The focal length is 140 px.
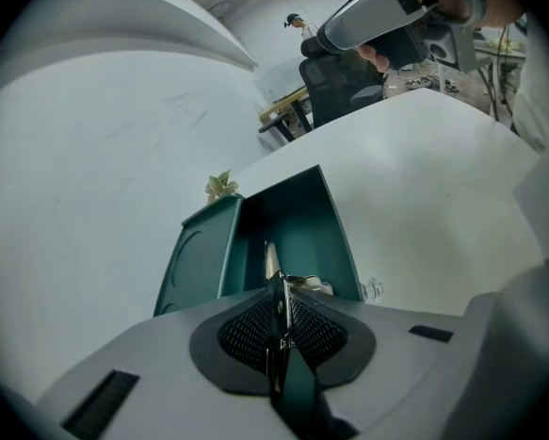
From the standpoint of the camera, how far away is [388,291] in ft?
0.306

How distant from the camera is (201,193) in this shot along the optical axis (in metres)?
0.306

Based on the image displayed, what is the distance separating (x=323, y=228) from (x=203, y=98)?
0.655m

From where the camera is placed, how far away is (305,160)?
0.256 m

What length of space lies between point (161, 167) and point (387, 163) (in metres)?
0.387

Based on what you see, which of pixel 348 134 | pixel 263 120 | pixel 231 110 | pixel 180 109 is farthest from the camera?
pixel 263 120

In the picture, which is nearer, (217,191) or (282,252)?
(282,252)

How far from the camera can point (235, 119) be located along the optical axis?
0.613 meters

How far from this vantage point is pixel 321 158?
233 mm

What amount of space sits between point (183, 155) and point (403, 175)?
1.363ft

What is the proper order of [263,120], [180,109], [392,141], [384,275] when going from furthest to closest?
[263,120]
[180,109]
[392,141]
[384,275]

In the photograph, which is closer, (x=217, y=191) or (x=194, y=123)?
(x=217, y=191)

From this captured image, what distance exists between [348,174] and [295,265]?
0.471ft

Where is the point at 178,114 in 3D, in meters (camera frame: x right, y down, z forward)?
(-0.272, -0.295, 0.299)

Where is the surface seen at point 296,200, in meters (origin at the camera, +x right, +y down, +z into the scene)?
(0.026, -0.024, 0.169)

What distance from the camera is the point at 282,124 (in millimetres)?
820

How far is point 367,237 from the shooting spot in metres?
0.127

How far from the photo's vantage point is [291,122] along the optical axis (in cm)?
253.2

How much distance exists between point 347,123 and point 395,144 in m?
0.136

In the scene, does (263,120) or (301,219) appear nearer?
(301,219)

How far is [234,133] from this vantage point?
0.545m

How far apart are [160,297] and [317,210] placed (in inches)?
9.71

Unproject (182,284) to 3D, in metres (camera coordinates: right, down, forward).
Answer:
(-0.114, 0.079, 0.150)
